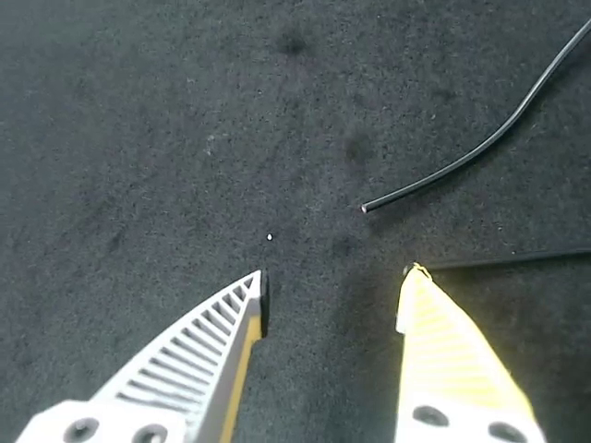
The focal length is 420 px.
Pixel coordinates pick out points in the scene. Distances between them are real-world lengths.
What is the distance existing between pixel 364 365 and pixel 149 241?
10.3 centimetres

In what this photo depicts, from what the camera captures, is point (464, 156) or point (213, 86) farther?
point (213, 86)

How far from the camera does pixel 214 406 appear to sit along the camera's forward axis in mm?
87

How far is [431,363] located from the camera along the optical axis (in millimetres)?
91

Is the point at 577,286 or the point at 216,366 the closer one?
the point at 216,366

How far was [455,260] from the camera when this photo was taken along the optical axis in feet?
0.493

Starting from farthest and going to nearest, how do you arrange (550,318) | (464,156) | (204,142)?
(204,142)
(464,156)
(550,318)

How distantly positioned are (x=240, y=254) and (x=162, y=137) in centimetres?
7.1

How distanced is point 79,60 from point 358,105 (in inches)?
6.13

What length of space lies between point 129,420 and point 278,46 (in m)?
0.172

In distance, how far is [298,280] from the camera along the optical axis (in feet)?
0.533

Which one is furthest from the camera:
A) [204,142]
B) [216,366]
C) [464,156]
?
[204,142]

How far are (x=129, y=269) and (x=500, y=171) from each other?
15.4 centimetres

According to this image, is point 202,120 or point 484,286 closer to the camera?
point 484,286

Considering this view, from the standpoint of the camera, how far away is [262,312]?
121 millimetres

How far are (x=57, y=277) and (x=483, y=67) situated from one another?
0.665ft

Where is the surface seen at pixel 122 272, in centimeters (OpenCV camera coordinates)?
(-7.1, 2.4, 18.2)

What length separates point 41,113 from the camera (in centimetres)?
22.4

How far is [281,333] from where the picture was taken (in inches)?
6.22

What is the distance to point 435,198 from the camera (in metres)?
0.159

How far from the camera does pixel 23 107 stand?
228 millimetres

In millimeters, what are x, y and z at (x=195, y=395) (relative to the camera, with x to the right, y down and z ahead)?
(-18, 36, 86)

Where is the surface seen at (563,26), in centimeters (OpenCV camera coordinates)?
(11.1, -7.6, 16.7)
